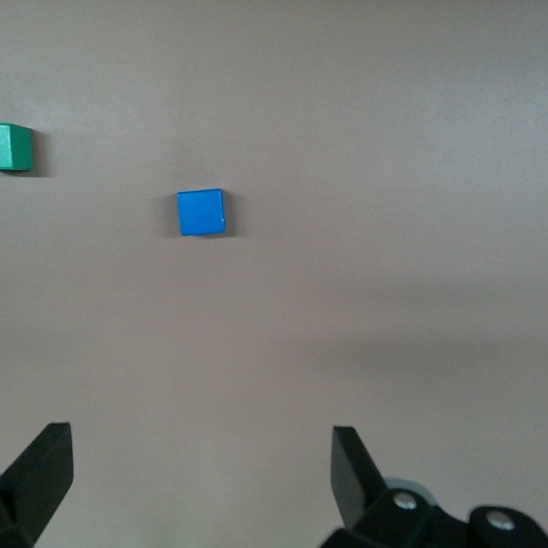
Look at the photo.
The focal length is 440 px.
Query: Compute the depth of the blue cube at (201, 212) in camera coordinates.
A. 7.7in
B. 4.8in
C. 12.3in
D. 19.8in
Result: D
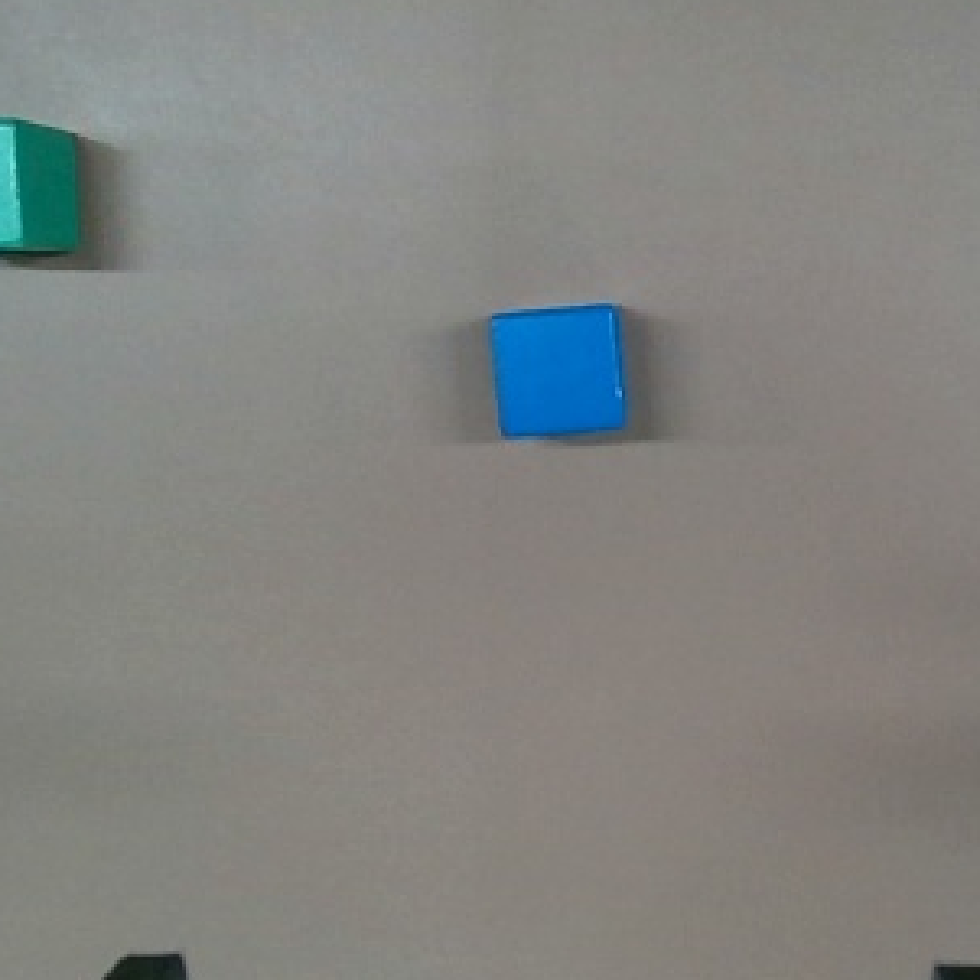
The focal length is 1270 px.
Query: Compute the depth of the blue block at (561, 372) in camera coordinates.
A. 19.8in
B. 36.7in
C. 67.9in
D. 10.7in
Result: A
